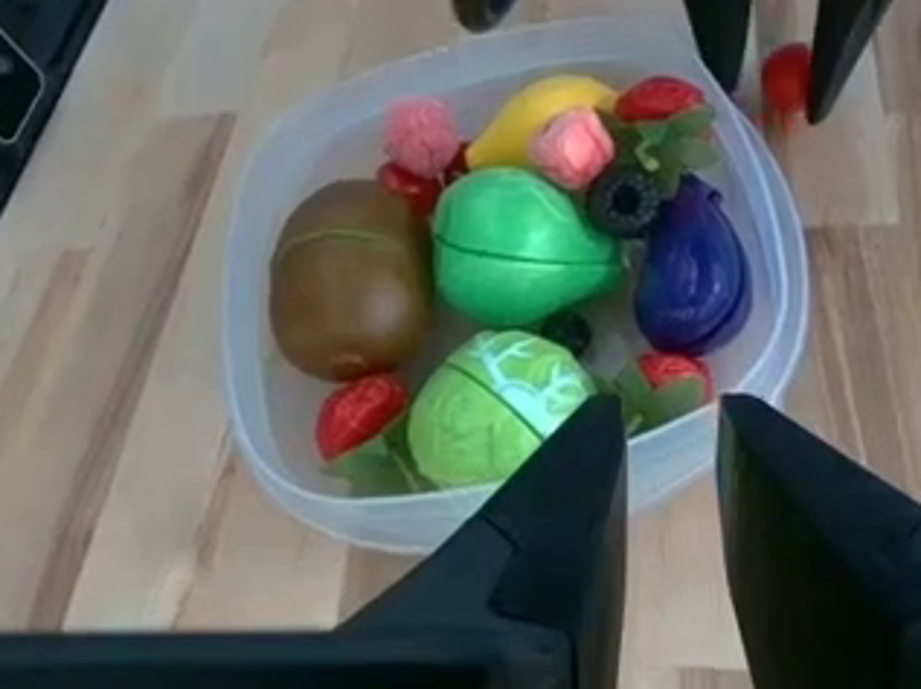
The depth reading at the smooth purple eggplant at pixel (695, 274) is 11 in.
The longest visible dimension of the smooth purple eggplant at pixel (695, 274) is 2 in.
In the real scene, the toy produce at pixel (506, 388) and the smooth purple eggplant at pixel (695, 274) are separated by 3 in, point to point.
